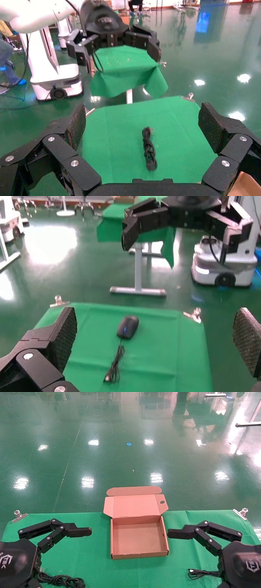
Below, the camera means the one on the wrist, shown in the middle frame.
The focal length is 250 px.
**The mouse at 128,326 or the surface at 87,272: which one is nearer the camera?**
The mouse at 128,326 is nearer the lens.

**I'm trying to figure out if the surface at 62,243 or the surface at 256,287 is closer to the camera. Which?**
The surface at 256,287 is in front.

**Which would the camera see as farther away: the surface at 84,318 or the surface at 205,307?**
the surface at 205,307

**How far back from the lens is the surface at 197,251, in metres? A rough figure will do.**
I'd estimate 2.4 m.

**what's the real distance the surface at 62,243 to the surface at 87,272
Give it in metres. A rough figure will do.**
Just about 1.0 m.

